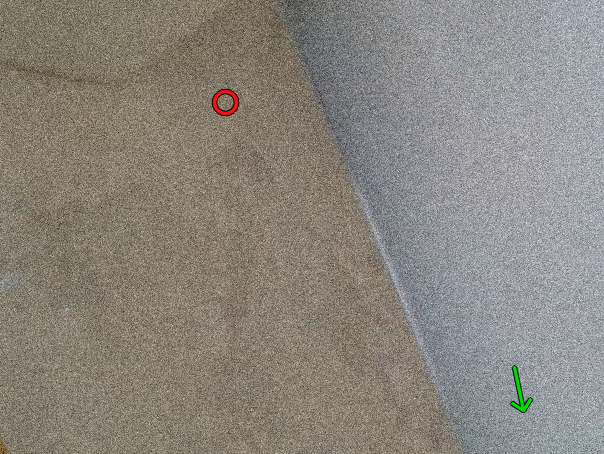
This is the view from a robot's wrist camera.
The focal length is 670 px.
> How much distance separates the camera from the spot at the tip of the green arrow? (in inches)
28.5
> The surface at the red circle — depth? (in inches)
24.2
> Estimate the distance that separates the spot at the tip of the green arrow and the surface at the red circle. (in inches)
18.1
